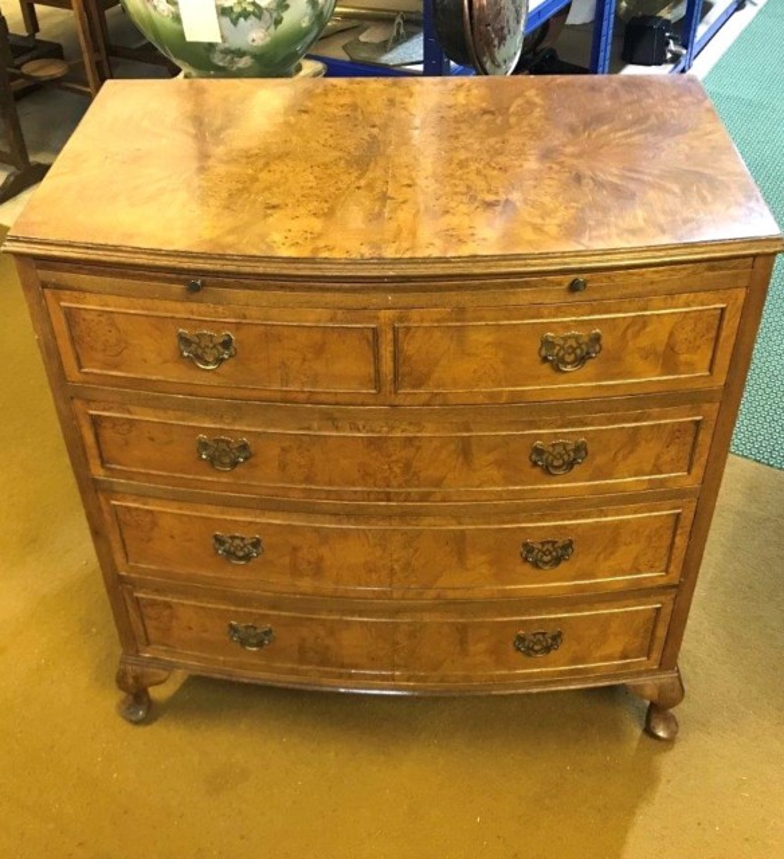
Side to side, the width of the burr walnut chest seen at [399, 373] is about 0.79 m.
Measured from the camera, the top right small drawer seen at [567, 348] is 1.62 m away.
The length of the wide drawer seen at [399, 450] is about 0.71 m.
The photo places the bottom drawer seen at [407, 640] at a depth of 1.91 m.
The physical length of the bottom drawer seen at [407, 640] comes to roughly 0.67 m.
At full length, the top left small drawer seen at [215, 346] measures close to 0.35 m.
The overall length of the top right small drawer seen at [567, 348] works out to 0.37 m.
